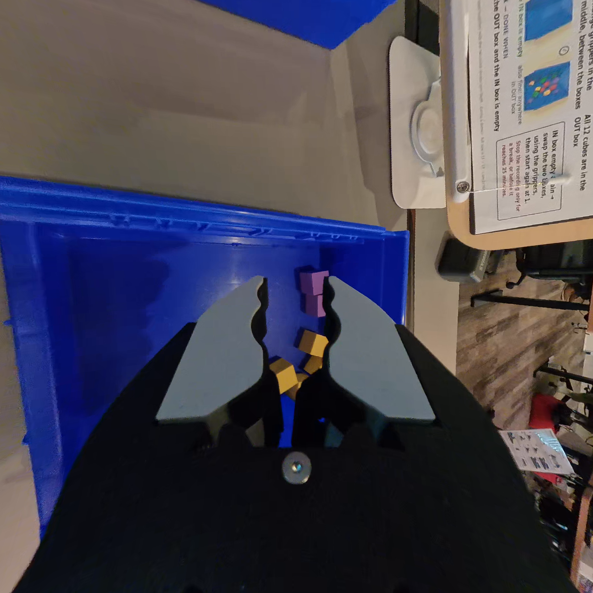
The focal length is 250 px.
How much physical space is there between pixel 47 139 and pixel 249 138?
15.8 centimetres

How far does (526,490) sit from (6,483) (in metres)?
0.310

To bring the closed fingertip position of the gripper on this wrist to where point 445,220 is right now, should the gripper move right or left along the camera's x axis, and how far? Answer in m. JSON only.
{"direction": "right", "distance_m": 0.277}

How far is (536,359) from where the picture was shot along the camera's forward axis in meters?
3.242

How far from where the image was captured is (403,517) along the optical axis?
4.4cm

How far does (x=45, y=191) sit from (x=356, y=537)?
162 mm

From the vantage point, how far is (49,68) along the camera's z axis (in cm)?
17.4

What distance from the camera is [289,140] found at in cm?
27.7

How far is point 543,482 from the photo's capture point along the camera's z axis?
12.229ft

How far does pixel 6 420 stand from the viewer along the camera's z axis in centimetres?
18.1

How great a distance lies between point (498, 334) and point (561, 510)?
2.787 meters

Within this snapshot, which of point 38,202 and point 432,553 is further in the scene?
point 38,202

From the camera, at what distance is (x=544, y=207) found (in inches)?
10.33

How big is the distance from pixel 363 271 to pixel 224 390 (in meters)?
0.245

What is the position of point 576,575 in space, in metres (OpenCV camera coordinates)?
(1.880, 1.876, 1.670)

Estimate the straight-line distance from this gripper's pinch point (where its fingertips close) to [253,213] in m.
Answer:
0.054

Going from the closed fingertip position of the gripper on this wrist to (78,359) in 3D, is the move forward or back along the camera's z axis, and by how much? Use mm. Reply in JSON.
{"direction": "forward", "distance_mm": 53}

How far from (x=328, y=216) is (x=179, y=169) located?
0.173 metres

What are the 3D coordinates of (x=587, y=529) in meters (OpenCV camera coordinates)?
(1.981, 1.586, 1.693)

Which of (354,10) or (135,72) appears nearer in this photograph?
(135,72)

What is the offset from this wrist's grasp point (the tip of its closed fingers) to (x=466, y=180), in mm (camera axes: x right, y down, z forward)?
(183, -116, 123)

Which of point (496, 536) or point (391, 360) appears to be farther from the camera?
point (391, 360)

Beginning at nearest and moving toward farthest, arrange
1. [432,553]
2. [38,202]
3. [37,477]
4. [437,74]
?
[432,553]
[38,202]
[37,477]
[437,74]

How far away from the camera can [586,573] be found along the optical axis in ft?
5.572

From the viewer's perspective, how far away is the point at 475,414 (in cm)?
6.4

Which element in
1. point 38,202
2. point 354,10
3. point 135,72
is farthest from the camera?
point 354,10

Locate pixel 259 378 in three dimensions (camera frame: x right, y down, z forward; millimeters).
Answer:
(-11, 24, 73)
